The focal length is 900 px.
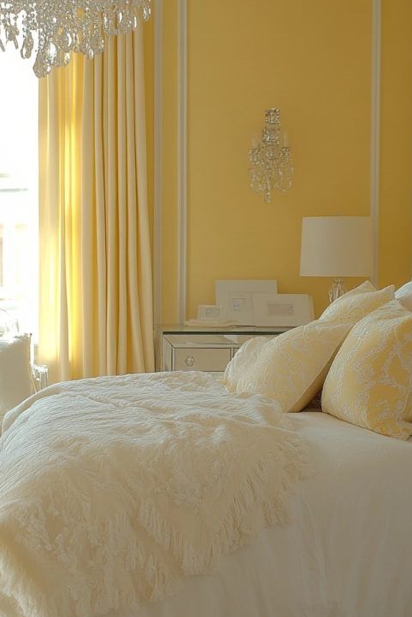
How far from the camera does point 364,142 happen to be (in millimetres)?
5002

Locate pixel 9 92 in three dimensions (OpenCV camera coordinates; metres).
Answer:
(-1.12, -1.23, 5.14)

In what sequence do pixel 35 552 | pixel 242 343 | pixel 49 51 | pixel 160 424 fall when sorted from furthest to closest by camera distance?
pixel 242 343 → pixel 49 51 → pixel 160 424 → pixel 35 552

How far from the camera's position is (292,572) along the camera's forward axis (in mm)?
2223

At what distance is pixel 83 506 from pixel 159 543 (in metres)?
0.20

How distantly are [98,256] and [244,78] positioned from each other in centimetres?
127

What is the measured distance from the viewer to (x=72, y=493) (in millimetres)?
2166

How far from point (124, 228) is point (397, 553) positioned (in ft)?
9.88

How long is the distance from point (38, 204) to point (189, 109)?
1.00m

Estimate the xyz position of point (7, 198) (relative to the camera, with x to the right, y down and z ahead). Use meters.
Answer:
(-1.14, -0.63, 5.20)

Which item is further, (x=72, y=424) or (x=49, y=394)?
(x=49, y=394)

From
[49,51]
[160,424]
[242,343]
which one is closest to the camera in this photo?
[160,424]

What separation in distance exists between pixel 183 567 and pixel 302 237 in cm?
290

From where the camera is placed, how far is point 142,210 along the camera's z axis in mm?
4902

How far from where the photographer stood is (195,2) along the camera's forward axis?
4.95 meters

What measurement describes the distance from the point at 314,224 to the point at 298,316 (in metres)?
0.57

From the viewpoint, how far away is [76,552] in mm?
2110

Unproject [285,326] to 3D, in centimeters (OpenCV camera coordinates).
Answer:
(41, 10, 475)

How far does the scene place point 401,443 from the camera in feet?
7.96

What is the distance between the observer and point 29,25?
2.96m

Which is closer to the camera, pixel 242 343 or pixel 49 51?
pixel 49 51

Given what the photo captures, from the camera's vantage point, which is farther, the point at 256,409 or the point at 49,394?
the point at 49,394

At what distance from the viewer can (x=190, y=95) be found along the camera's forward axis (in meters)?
4.99
